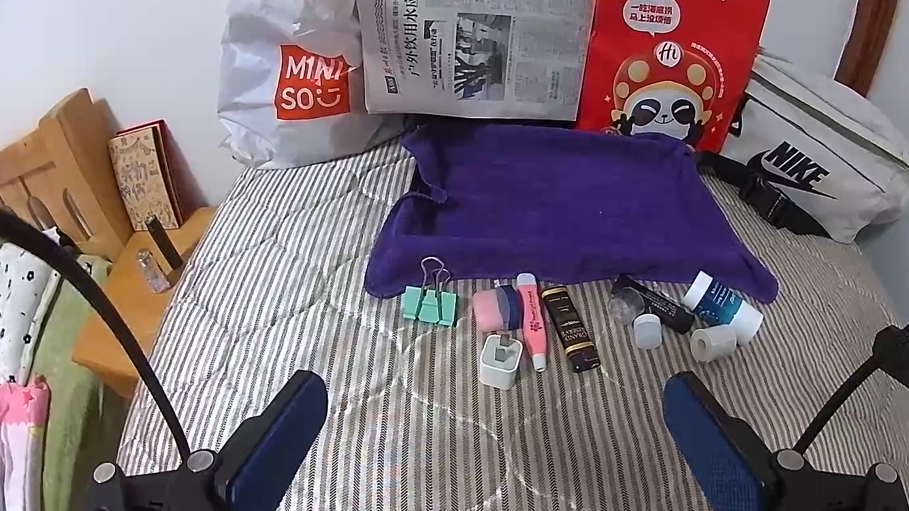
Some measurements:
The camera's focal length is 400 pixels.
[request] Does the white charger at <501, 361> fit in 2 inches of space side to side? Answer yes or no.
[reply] yes
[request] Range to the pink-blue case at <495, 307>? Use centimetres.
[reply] 30.8
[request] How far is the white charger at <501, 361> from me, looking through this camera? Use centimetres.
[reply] 26.5
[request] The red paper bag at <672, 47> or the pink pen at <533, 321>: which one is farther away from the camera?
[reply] red paper bag
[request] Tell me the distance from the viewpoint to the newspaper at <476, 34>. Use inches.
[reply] 15.6
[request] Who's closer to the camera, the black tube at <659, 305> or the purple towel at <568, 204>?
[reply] black tube
